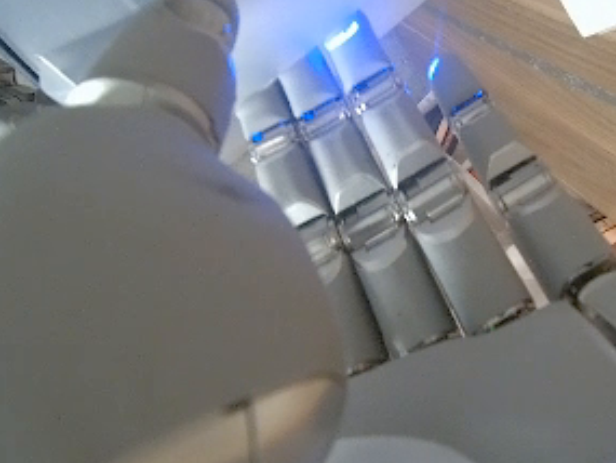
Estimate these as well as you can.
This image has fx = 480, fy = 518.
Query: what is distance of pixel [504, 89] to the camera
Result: 644 millimetres
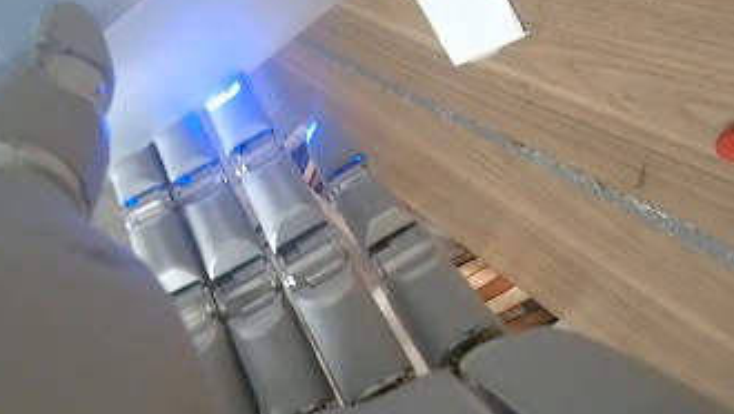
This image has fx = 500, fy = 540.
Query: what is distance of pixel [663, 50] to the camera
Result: 308 millimetres
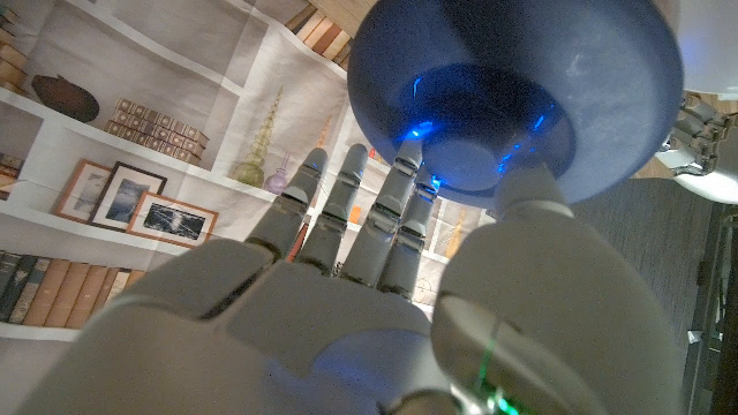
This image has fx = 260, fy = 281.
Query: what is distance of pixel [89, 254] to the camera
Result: 421 millimetres
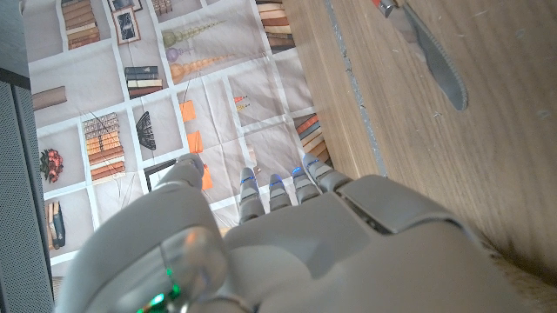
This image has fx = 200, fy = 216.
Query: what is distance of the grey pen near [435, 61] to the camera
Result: 170 millimetres
